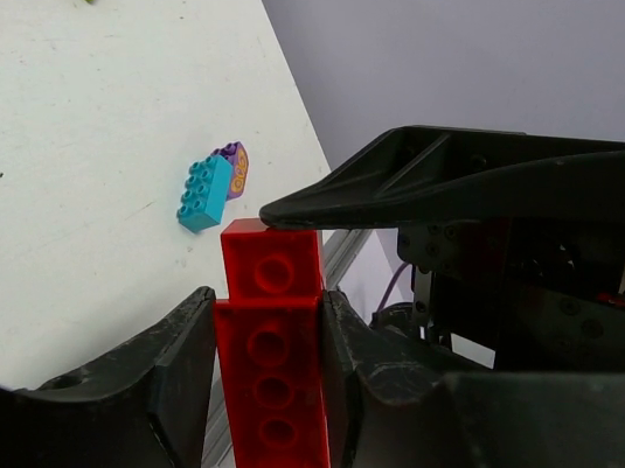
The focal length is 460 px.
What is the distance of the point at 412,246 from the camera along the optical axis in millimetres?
207

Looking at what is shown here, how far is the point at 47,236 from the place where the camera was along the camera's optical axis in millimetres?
281

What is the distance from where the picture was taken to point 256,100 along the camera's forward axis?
0.540 meters

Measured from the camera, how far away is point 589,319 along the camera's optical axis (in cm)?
16.1

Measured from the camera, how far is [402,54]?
0.632m

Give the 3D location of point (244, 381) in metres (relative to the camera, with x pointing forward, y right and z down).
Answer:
(0.144, -0.022, 0.047)

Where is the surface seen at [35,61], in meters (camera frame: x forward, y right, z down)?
(0.301, -0.188, -0.117)

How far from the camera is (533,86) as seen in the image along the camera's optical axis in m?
0.597

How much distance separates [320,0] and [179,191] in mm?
396

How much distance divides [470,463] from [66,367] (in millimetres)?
295

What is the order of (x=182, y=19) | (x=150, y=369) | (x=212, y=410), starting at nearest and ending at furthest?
(x=150, y=369) → (x=212, y=410) → (x=182, y=19)

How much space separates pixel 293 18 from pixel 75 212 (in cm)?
48.1

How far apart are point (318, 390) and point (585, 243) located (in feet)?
0.355

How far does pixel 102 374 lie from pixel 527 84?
2.109ft

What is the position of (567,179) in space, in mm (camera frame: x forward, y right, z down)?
(138, 74, -16)

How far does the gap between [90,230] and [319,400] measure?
0.233 metres

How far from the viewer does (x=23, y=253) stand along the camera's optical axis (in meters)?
0.265

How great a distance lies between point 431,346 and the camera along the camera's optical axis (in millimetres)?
203

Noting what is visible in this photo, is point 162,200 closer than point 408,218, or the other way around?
point 408,218

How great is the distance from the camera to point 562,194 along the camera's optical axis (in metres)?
0.139

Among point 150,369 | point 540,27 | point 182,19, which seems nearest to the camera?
point 150,369

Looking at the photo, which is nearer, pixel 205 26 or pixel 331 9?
pixel 205 26

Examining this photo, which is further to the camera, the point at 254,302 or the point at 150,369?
the point at 254,302
